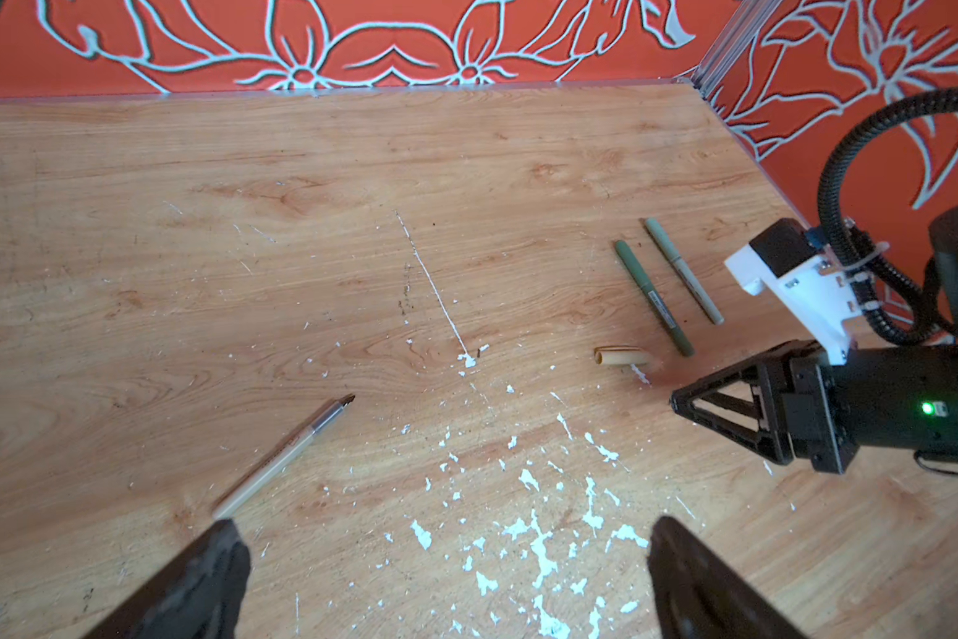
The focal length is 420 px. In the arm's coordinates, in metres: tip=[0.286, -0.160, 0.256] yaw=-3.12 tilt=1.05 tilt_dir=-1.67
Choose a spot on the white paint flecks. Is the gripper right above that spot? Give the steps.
White paint flecks: at (532, 524)
Spot straight below the gripper: (372, 570)
Offset right in the image ≈ 0.123 m
Offset up in the image ≈ 0.028 m
Image right, in the arm's axes = (cos(yaw), sin(yaw)) = (cos(-3.12), sin(-3.12)) = (-1.000, -0.022)
Image up, in the arm's axes = (-sin(yaw), cos(yaw)) = (0.022, -1.000)
Move = offset right * image right + offset up * image up = 0.123 * (-1.000, -0.022) + 0.028 * (0.022, -1.000) = (-0.122, -0.031) m
Goal = tip + move = (0.286, -0.160) + (-0.122, -0.031) = (0.164, -0.191) m
Length of the move = sqrt((-0.122)^2 + (-0.031)^2) = 0.126 m
Lined up (within 0.02 m)? 0.126 >= 0.02, so no
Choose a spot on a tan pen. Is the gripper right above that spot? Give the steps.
Tan pen: at (281, 456)
Spot straight below the gripper: (372, 570)
Offset right in the image ≈ -0.073 m
Offset up in the image ≈ 0.068 m
Image right, in the arm's axes = (cos(yaw), sin(yaw)) = (cos(-3.12), sin(-3.12)) = (-1.000, -0.022)
Image up, in the arm's axes = (-sin(yaw), cos(yaw)) = (0.022, -1.000)
Move = offset right * image right + offset up * image up = -0.073 * (-1.000, -0.022) + 0.068 * (0.022, -1.000) = (0.074, -0.066) m
Goal = tip + move = (0.286, -0.160) + (0.074, -0.066) = (0.360, -0.226) m
Length of the move = sqrt(0.074^2 + (-0.066)^2) = 0.099 m
Lined up (within 0.02 m)? 0.099 >= 0.02, so no
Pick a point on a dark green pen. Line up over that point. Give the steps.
Dark green pen: at (652, 296)
Spot straight below the gripper: (372, 570)
Offset right in the image ≈ 0.288 m
Offset up in the image ≈ 0.242 m
Image right, in the arm's axes = (cos(yaw), sin(yaw)) = (cos(-3.12), sin(-3.12)) = (-1.000, -0.022)
Image up, in the arm's axes = (-sin(yaw), cos(yaw)) = (0.022, -1.000)
Move = offset right * image right + offset up * image up = 0.288 * (-1.000, -0.022) + 0.242 * (0.022, -1.000) = (-0.283, -0.248) m
Goal = tip + move = (0.286, -0.160) + (-0.283, -0.248) = (0.003, -0.408) m
Length of the move = sqrt((-0.283)^2 + (-0.248)^2) = 0.376 m
Lined up before the move (within 0.02 m)? 0.376 >= 0.02, so no
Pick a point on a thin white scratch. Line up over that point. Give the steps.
Thin white scratch: at (429, 278)
Spot straight below the gripper: (372, 570)
Offset right in the image ≈ 0.038 m
Offset up in the image ≈ 0.237 m
Image right, in the arm's axes = (cos(yaw), sin(yaw)) = (cos(-3.12), sin(-3.12)) = (-1.000, -0.022)
Image up, in the arm's axes = (-sin(yaw), cos(yaw)) = (0.022, -1.000)
Move = offset right * image right + offset up * image up = 0.038 * (-1.000, -0.022) + 0.237 * (0.022, -1.000) = (-0.033, -0.238) m
Goal = tip + move = (0.286, -0.160) + (-0.033, -0.238) = (0.253, -0.398) m
Length of the move = sqrt((-0.033)^2 + (-0.238)^2) = 0.240 m
Lined up before the move (within 0.02 m)? 0.240 >= 0.02, so no
